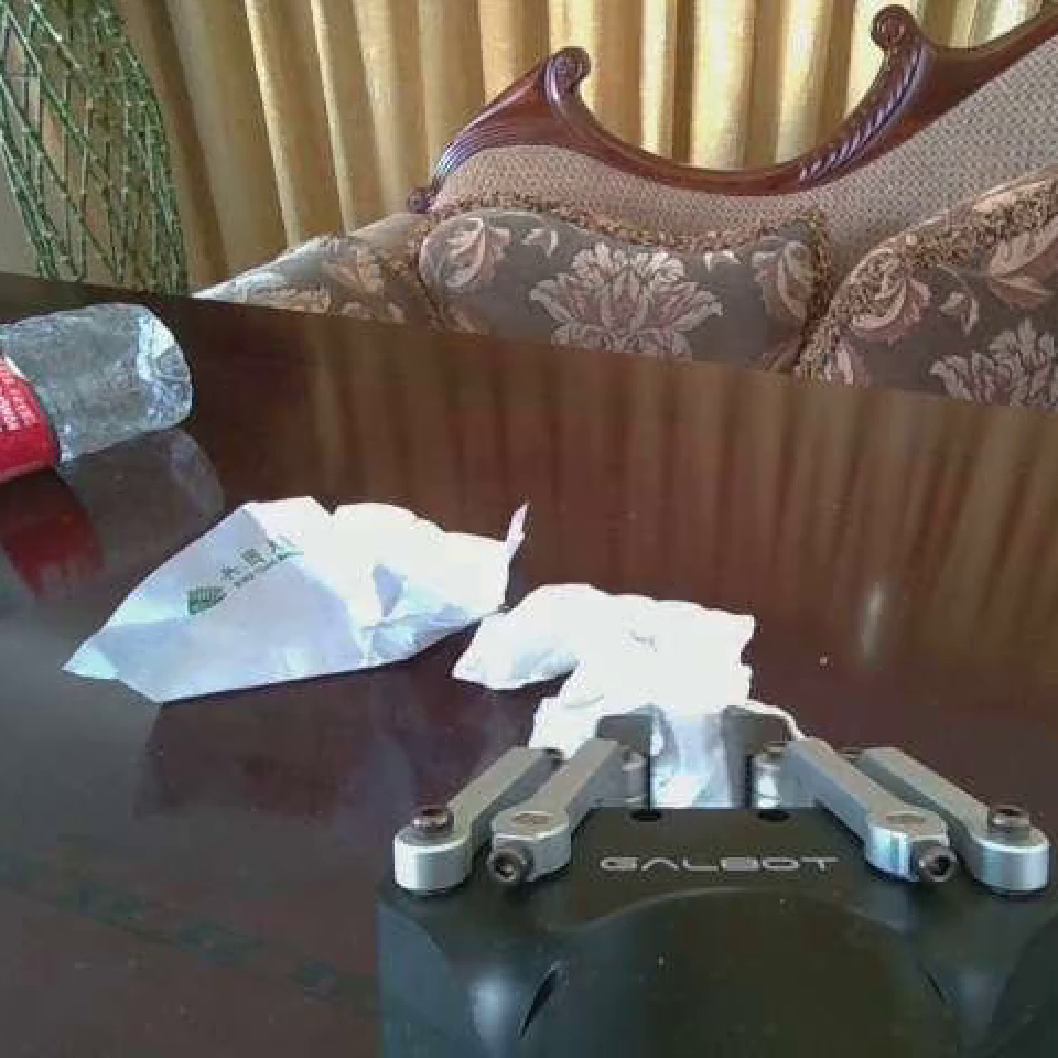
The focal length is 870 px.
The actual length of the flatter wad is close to 13 cm.
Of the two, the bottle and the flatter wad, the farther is the bottle.
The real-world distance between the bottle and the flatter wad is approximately 19 cm.
